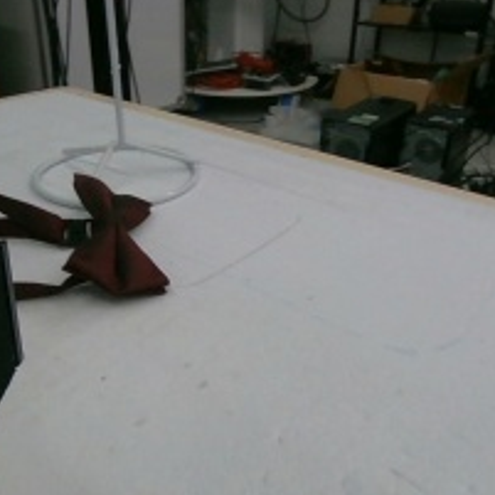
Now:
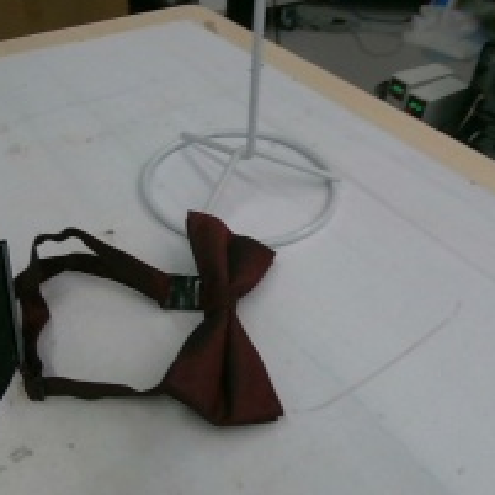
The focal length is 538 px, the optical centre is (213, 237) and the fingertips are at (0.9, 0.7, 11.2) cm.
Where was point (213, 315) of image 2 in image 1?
[103, 228]
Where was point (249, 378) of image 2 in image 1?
[138, 262]
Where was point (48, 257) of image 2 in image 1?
out of view
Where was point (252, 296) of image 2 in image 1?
[136, 230]
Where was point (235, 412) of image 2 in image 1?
[129, 283]
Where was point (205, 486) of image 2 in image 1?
[111, 336]
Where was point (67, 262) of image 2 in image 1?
out of view
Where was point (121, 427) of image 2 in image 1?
[36, 315]
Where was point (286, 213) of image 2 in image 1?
[157, 186]
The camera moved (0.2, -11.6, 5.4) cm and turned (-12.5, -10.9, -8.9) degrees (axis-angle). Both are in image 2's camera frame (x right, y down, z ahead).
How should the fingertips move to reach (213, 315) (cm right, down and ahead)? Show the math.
Same point in image 1: (103, 228)
Lens distortion: small
Without the rotation = (103, 228) rotated by (12.5, 10.9, 8.9) degrees = (217, 100)
Parallax in y = 100 − 315 = -215 px
Pixels from centre = 100 − 237 = -137 px
Depth = (focal length × move down − pixels from centre × move ahead) / parallax = (538 × (-11.6) − (-137) × 5.4) / (-215) = (-6240.8 − (-739.8)) / (-215) = -5501 / (-215) = 25.6 cm
Right of the camera = (x − centre x) × depth / focal length = (213 − 213) × 25.6 / 538 = 0.0 cm
Down from the camera = (y − centre y) × depth / focal length = (315 − 237) × 25.6 / 538 = 3.7 cm
Offset = (right, down, depth) − fingertips = (0.0, 3.7, 25.6) − (0.9, 0.7, 11.2) = (-0.9, 3.0, 14.4) cm
Between the fingers? no
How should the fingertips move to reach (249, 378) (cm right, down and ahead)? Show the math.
Same point in image 1: (138, 262)
Lens distortion: small
Without the rotation = (138, 262) rotated by (12.5, 10.9, 8.9) degrees = (247, 140)
Parallax in y = 140 − 378 = -238 px
Pixels from centre = 140 − 237 = -97 px
Depth = (focal length × move down − pixels from centre × move ahead) / parallax = (538 × (-11.6) − (-97) × 5.4) / (-238) = (-6240.8 − (-523.8)) / (-238) = -5717 / (-238) = 24.0 cm
Right of the camera = (x − centre x) × depth / focal length = (249 − 213) × 24.0 / 538 = 1.6 cm
Down from the camera = (y − centre y) × depth / focal length = (378 − 237) × 24.0 / 538 = 6.3 cm
Offset = (right, down, depth) − fingertips = (1.6, 6.3, 24.0) − (0.9, 0.7, 11.2) = (0.7, 5.6, 12.8) cm
Between the fingers? no
